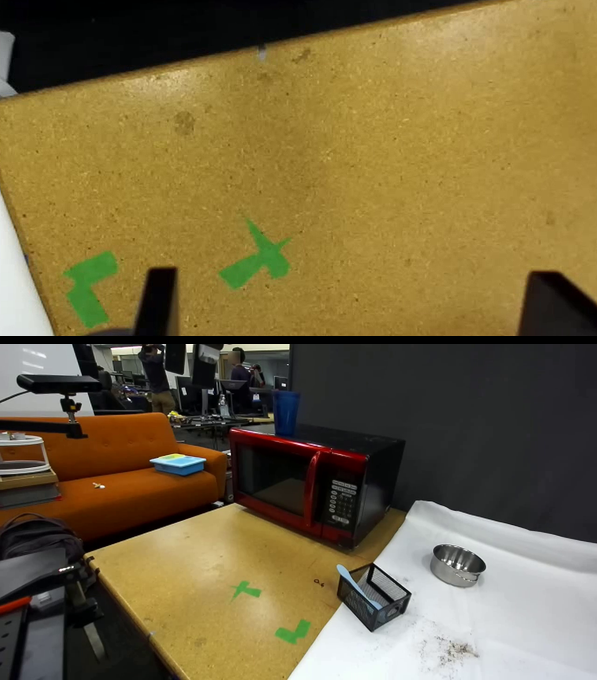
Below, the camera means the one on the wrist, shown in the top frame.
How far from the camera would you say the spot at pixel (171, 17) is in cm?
134 cm
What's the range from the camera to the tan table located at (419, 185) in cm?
63 cm
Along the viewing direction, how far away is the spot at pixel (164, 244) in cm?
57 cm
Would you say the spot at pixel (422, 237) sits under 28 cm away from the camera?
no
